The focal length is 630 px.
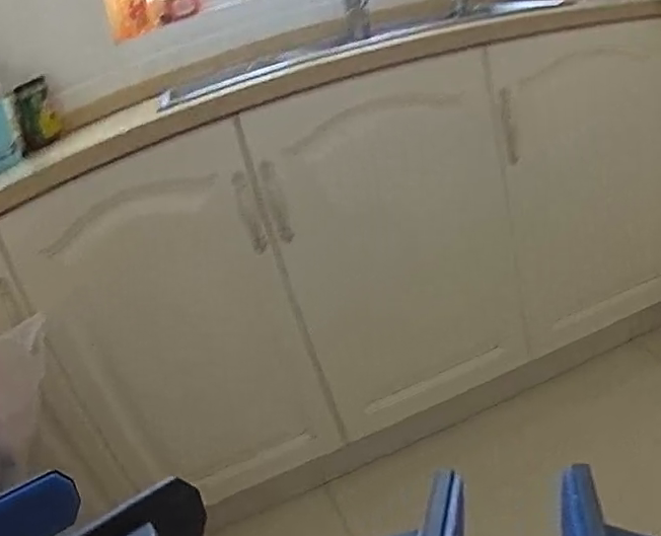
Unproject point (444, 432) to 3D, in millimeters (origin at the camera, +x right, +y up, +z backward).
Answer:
(232, -342, -1256)

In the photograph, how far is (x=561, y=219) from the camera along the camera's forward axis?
1147 millimetres

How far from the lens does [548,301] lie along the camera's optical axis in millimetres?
1213

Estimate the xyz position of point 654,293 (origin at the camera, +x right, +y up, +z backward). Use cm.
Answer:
(73.0, -4.9, -128.1)

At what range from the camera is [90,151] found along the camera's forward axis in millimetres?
889

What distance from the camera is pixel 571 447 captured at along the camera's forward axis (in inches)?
43.34

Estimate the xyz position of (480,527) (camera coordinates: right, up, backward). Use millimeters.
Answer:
(249, -456, -1008)

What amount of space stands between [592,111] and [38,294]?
1.03 m

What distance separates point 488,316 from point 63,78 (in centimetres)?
110.7

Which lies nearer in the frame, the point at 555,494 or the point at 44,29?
the point at 555,494

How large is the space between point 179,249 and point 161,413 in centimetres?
30.3

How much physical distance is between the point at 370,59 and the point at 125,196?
0.43 m

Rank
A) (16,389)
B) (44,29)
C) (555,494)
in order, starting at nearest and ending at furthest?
1. (16,389)
2. (555,494)
3. (44,29)

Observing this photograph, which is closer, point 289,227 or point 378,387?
point 289,227

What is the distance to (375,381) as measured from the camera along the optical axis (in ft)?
3.84

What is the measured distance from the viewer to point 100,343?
39.37 inches

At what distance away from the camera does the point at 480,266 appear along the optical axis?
3.742 feet

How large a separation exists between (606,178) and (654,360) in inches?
17.05

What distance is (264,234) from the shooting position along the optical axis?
1.01 metres

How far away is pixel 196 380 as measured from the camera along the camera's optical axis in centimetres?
107.1

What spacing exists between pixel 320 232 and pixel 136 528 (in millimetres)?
917

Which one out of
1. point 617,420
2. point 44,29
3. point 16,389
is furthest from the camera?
point 44,29

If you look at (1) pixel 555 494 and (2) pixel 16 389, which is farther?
(1) pixel 555 494
